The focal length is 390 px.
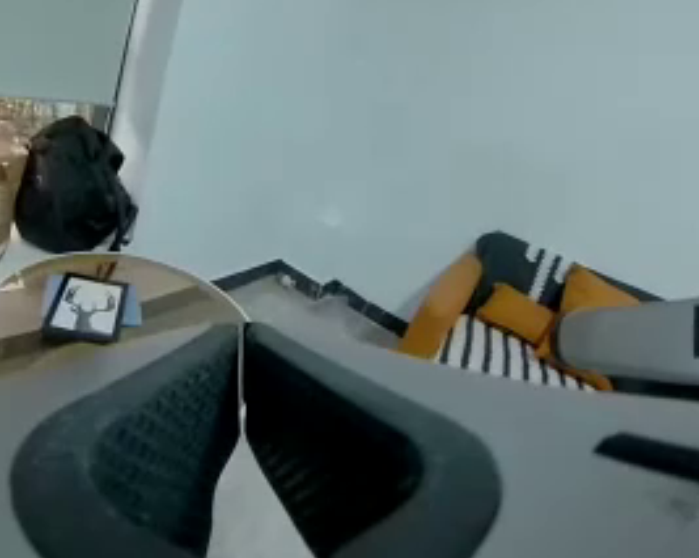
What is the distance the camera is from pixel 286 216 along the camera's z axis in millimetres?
2004

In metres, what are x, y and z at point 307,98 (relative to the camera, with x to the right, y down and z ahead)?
(-0.163, -0.796, 1.650)

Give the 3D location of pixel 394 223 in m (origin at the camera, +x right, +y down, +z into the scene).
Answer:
(0.219, -0.259, 1.982)

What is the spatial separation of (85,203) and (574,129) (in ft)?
5.937

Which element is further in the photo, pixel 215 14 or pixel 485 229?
pixel 485 229

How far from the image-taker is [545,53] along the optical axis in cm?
148.5

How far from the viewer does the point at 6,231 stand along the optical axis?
2.862 feet

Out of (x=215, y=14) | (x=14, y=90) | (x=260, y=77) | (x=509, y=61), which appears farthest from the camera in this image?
(x=509, y=61)

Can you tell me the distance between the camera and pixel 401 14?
5.320ft

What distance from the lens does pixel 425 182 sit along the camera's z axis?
1857mm

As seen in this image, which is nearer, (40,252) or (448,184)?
(40,252)

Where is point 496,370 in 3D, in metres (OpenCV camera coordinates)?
(0.467, 0.303, 1.360)

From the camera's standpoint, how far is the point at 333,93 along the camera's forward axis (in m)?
1.831

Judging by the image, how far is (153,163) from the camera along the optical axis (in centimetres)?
110.6

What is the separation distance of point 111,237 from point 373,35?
150.8 centimetres

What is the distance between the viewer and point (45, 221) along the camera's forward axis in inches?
33.68

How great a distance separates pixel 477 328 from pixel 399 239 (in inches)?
23.90

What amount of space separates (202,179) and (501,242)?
4.148 feet

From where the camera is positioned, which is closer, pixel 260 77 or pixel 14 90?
pixel 14 90

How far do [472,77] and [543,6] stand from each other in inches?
17.07

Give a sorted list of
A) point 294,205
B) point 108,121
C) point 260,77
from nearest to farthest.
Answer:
point 108,121 → point 260,77 → point 294,205

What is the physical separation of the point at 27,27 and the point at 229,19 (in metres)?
0.645

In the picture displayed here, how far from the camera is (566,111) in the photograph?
1.541 metres
